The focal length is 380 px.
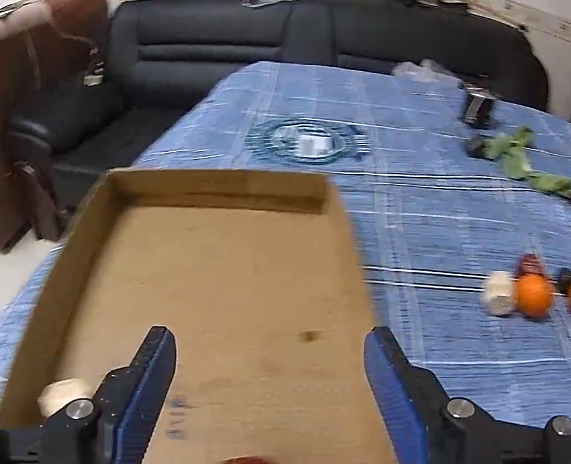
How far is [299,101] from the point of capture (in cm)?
55.9

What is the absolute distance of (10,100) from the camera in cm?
108.1

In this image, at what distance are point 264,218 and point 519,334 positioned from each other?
23.8 centimetres

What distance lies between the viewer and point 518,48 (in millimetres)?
1105

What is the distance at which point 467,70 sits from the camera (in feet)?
3.895

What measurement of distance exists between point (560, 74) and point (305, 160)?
163.0 centimetres

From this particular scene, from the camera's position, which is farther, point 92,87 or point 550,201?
point 92,87

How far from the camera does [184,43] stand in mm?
1327

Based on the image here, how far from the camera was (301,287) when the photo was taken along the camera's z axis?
10.78 inches

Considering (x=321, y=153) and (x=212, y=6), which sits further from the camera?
(x=212, y=6)

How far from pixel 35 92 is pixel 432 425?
1.637 meters

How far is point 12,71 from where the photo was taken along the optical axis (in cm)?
104.2

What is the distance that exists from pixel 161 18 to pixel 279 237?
4.608 ft

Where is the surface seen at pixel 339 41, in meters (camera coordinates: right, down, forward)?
(0.199, -0.686, 1.231)

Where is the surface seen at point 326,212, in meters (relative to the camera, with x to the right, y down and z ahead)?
(0.037, -0.017, 0.332)

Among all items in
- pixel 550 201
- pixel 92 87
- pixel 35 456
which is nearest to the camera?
pixel 35 456

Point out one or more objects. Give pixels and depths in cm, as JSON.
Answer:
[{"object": "black sofa", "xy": [304, 30], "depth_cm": 123.0}, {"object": "shallow cardboard tray", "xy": [211, 190], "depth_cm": 32.4}]

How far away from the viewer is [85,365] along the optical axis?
0.671 feet
